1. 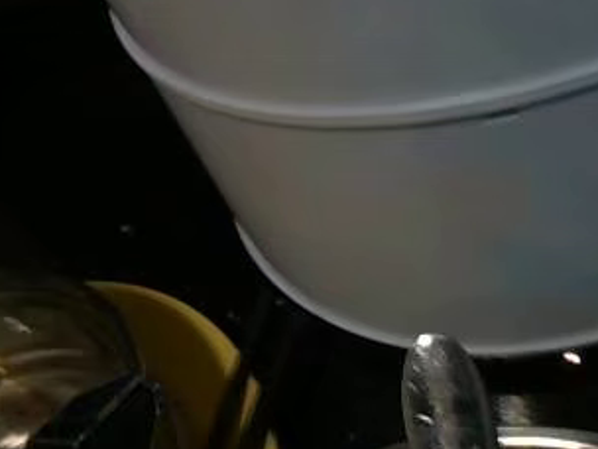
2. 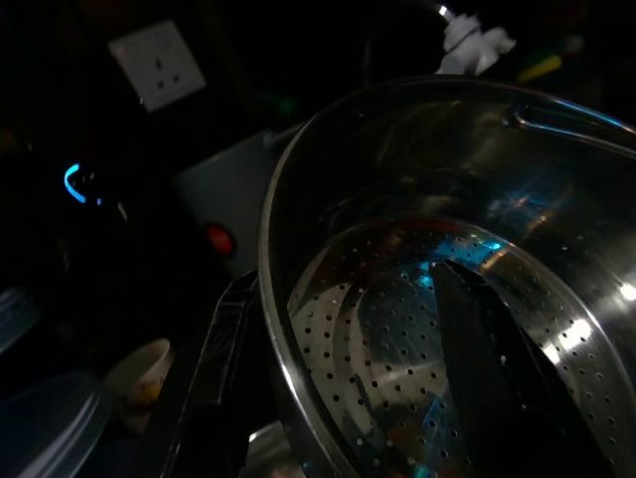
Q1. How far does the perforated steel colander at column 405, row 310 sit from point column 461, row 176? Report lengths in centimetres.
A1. 5.9

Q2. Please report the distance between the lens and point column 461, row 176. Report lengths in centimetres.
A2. 16.2

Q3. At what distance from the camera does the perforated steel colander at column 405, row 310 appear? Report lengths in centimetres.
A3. 14.6

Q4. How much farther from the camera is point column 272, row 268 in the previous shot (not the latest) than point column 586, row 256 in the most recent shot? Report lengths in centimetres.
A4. 13.3

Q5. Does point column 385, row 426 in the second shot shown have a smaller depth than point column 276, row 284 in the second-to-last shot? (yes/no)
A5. yes

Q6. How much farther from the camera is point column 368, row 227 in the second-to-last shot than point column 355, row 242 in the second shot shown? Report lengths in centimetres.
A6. 4.5

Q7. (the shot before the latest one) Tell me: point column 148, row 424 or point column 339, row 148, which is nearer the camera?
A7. point column 148, row 424

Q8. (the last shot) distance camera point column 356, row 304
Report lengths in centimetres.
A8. 14.6

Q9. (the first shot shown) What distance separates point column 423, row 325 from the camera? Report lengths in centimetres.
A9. 23.1

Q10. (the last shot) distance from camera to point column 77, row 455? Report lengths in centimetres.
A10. 28.6

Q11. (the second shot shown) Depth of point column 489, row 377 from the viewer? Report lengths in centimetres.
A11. 7.1

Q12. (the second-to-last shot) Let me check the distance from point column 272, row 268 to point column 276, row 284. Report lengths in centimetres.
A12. 1.4

